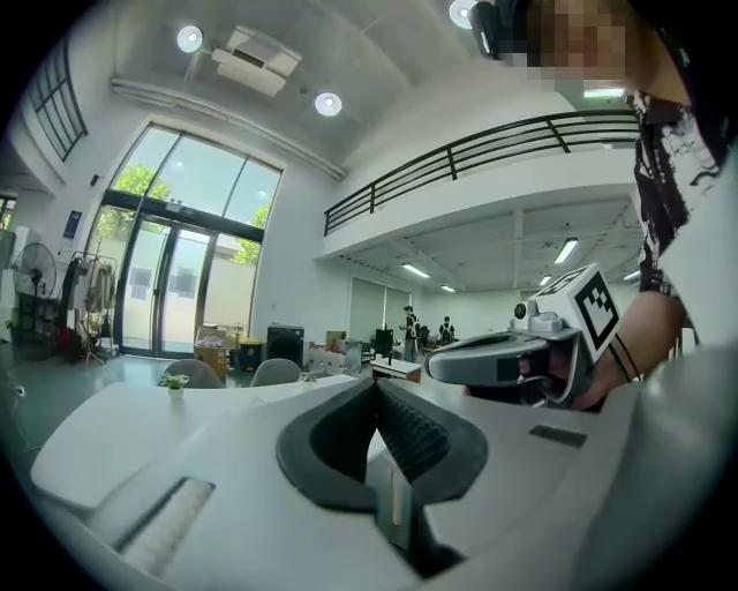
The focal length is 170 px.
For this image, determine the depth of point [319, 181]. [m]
4.45 m
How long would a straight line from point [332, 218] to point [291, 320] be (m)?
2.78 m
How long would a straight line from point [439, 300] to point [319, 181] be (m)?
6.23 m
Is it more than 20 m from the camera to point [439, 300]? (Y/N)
N
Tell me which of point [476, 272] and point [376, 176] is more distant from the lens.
point [476, 272]
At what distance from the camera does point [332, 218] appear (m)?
4.36 m
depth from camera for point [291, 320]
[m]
3.82 m
